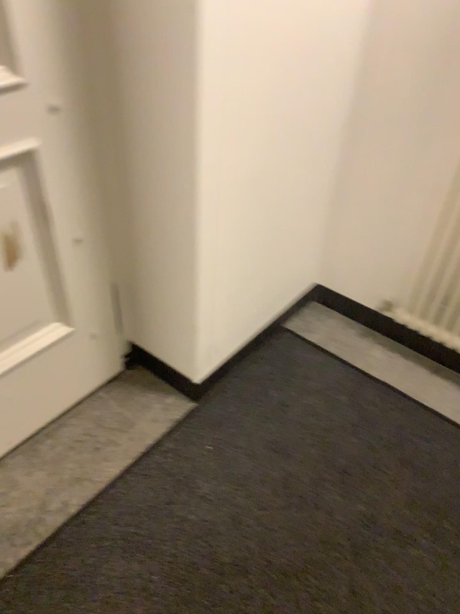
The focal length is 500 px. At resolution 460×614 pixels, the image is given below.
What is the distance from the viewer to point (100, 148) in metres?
1.36

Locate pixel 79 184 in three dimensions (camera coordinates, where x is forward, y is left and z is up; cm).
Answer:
(132, 39, 30)

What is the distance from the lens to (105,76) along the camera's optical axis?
1.24m

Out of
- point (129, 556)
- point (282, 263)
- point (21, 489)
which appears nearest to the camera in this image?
point (129, 556)

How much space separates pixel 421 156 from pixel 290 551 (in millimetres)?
1243

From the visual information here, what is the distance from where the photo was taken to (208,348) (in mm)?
1672

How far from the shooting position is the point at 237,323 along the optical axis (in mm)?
1763

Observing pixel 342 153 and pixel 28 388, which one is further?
pixel 342 153

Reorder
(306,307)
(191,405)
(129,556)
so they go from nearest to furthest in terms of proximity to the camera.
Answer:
1. (129,556)
2. (191,405)
3. (306,307)

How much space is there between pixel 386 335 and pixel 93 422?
1.16 meters

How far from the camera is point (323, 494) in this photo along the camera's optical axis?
1483 mm

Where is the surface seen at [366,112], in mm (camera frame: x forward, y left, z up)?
(1656, -451, 615)

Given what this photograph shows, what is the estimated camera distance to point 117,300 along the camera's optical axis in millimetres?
1666

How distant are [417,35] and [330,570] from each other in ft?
4.90

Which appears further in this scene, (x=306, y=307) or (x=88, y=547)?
(x=306, y=307)

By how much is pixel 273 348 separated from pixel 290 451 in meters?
0.46

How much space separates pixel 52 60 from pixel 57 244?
45cm

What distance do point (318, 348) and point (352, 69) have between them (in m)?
0.98

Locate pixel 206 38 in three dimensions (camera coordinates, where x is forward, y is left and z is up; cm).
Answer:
(105, 5, 54)

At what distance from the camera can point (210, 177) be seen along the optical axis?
4.20ft

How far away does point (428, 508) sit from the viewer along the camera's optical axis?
147cm

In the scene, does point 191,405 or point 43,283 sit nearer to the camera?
point 43,283

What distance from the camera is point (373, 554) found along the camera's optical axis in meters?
1.36
